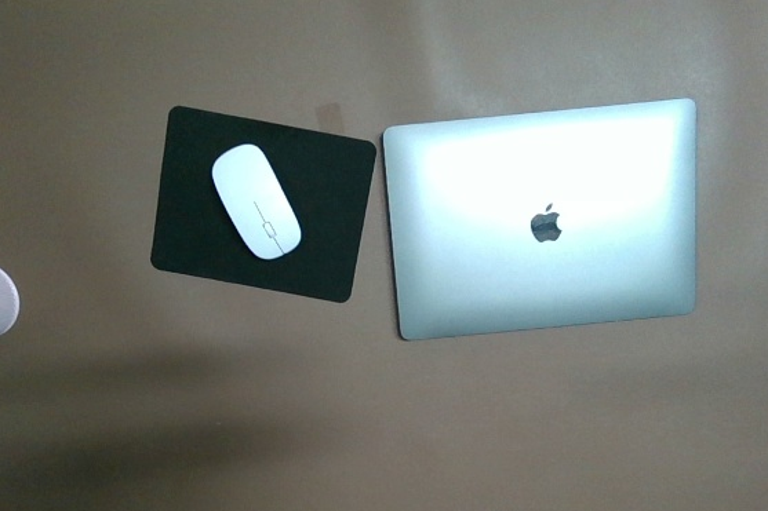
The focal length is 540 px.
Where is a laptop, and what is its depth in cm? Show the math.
Location: (552, 218)
Edge pixels: (392, 234), (695, 205)
Apparent span = sqrt((695 - 392)^2 + (234 - 205)^2) = 304 px
Physical span: about 30.2 cm
Depth = focal length * physical span / apparent span = 540 * 30.2 / 304 = 53.6 cm
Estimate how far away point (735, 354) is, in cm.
55.5
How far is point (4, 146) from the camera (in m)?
0.526
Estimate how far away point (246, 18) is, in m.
0.505
